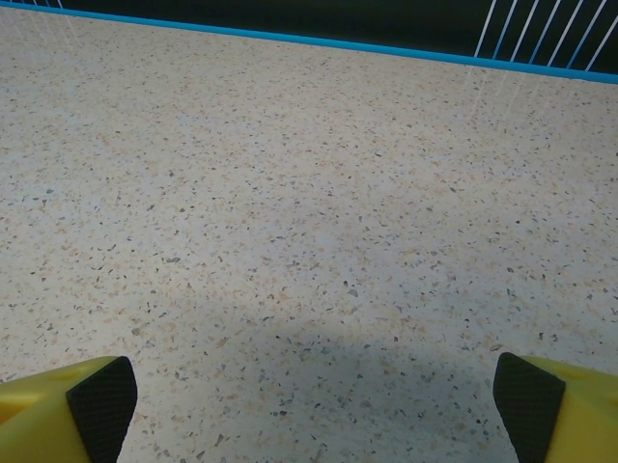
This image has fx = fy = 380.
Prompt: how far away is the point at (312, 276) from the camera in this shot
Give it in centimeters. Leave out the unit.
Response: 20.7

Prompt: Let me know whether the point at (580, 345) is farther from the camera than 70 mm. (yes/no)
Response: Yes

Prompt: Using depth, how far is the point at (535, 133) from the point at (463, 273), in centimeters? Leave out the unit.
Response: 15.9

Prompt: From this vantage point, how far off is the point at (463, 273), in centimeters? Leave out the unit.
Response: 21.0

